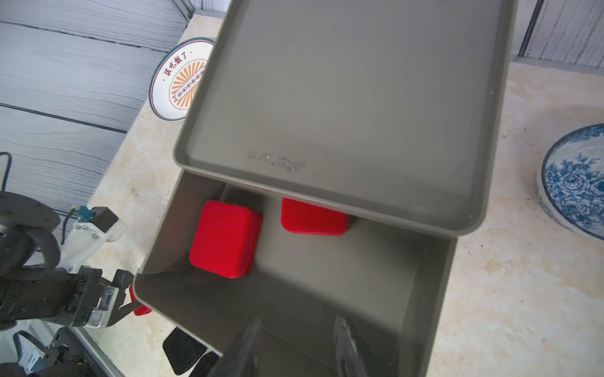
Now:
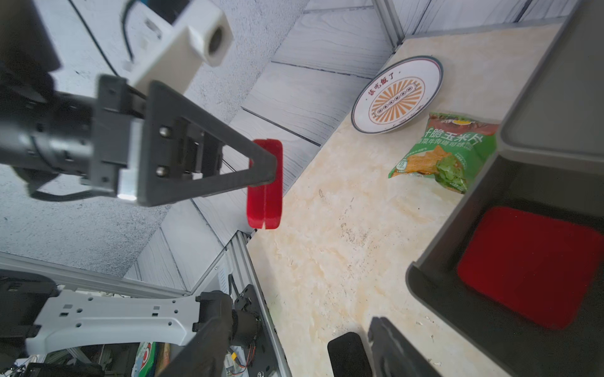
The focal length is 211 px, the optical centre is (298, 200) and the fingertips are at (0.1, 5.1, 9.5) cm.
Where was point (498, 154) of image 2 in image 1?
[185, 166]
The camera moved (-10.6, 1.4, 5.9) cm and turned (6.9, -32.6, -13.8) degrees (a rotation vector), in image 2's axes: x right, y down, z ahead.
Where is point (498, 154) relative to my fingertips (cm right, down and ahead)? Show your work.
Match in image 1: (185, 166)
Lens distortion: small
Corrected for the turn = (185, 166) rotated by (-6.9, 32.6, 13.8) degrees = (321, 185)
Parallax in x = 321 − 498 = -177 px
Pixels from centre = 321 − 298 = 23 px
Depth = (focal length × move right − pixels from centre × move ahead) / parallax = (211 × (-10.6) − 23 × 5.9) / (-177) = (-2236.6 − 135.7) / (-177) = -2372.3 / (-177) = 13.4 cm
Right of the camera = (x − centre x) × depth / focal length = (498 − 298) × 13.4 / 211 = 12.7 cm
Down from the camera = (y − centre y) × depth / focal length = (154 − 200) × 13.4 / 211 = -2.9 cm
Offset = (right, down, depth) − fingertips = (12.7, -2.9, 13.4) − (0.1, 5.1, 9.5) = (12.6, -8.0, 3.9) cm
Between the fingers? no
